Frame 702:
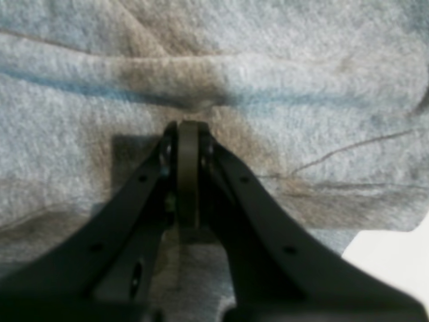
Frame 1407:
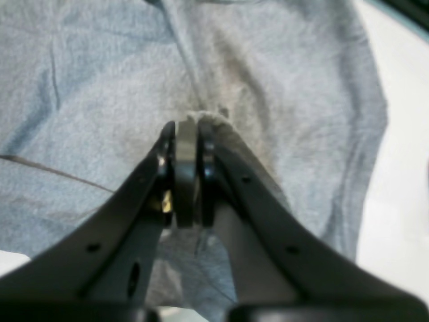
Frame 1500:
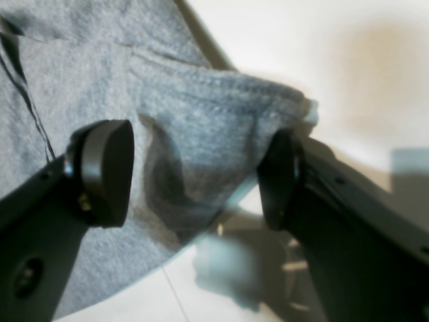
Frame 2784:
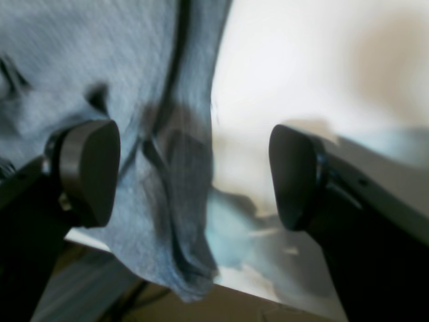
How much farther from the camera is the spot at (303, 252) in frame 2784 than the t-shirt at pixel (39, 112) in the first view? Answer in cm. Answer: 3.7
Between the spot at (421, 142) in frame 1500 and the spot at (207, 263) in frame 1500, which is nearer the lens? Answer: spot at (421, 142) in frame 1500
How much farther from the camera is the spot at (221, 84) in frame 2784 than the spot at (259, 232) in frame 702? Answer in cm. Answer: 5.6
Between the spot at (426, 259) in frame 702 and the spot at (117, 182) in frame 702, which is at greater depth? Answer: spot at (426, 259) in frame 702
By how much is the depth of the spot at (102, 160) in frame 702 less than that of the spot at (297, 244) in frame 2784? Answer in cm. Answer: 2.9
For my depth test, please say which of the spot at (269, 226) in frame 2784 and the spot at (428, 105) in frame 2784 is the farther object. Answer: spot at (269, 226) in frame 2784
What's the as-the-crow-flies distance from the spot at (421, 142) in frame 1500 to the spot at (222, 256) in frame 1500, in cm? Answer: 9.9
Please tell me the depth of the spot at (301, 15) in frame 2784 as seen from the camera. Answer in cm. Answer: 10.0
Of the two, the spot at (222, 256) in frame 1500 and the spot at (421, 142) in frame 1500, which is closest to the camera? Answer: spot at (421, 142) in frame 1500
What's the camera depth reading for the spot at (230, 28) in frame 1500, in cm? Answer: 11.7
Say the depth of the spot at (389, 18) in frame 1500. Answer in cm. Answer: 9.0
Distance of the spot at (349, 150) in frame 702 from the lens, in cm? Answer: 11.8
